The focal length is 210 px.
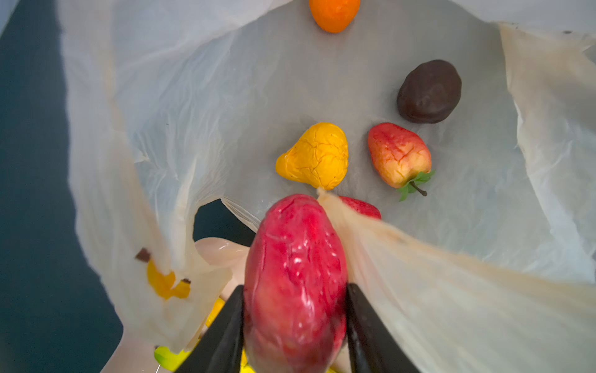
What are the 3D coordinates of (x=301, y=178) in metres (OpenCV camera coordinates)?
(0.007, -0.004, 0.224)

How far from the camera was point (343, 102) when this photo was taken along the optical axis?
0.26m

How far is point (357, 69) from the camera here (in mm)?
260

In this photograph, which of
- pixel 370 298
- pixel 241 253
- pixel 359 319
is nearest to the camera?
pixel 359 319

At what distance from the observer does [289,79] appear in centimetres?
26.5

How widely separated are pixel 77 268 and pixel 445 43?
53.6 centimetres

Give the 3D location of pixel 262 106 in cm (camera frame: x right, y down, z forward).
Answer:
(-4.1, -9.0, 26.5)

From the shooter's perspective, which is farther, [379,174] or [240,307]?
[379,174]

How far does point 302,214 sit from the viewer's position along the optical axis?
8.9 cm

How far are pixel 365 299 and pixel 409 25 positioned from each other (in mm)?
309

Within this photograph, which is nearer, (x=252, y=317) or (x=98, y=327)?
(x=252, y=317)

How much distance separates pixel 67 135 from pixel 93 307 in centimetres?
21.4

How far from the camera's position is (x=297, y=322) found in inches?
2.89

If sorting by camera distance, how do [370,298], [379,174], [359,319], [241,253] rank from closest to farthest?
[359,319]
[370,298]
[241,253]
[379,174]

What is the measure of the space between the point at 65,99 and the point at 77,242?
0.18m

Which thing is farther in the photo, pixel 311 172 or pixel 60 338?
pixel 60 338

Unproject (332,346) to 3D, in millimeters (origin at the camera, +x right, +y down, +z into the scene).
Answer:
(14, 57, 78)

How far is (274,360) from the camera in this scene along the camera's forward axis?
0.240ft

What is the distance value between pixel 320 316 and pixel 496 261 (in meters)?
0.28

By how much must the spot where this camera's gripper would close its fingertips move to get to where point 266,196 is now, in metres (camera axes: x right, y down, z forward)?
(-0.035, -0.035, 0.164)

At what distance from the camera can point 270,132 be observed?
26.2cm

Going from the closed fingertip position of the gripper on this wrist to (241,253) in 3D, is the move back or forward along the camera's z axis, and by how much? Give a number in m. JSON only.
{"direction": "forward", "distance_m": 0.116}

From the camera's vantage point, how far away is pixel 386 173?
8.75 inches

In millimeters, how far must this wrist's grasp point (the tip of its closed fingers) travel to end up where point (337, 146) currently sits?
146

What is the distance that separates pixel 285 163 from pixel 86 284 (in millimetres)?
297

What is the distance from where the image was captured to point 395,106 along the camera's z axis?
0.26m

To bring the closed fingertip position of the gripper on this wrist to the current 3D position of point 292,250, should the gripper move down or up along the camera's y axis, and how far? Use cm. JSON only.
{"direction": "up", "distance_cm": 2.6}
